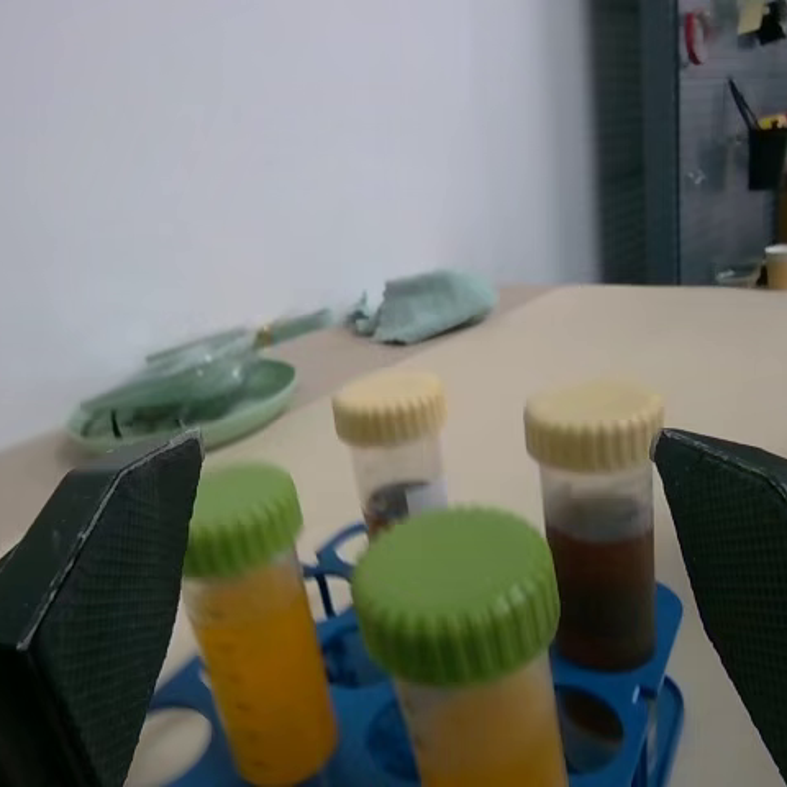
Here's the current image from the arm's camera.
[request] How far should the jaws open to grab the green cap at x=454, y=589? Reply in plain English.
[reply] Close to 33 millimeters.
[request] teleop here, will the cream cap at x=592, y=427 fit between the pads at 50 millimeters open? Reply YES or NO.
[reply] YES
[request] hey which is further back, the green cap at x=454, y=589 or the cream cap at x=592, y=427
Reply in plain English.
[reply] Looks like the cream cap.
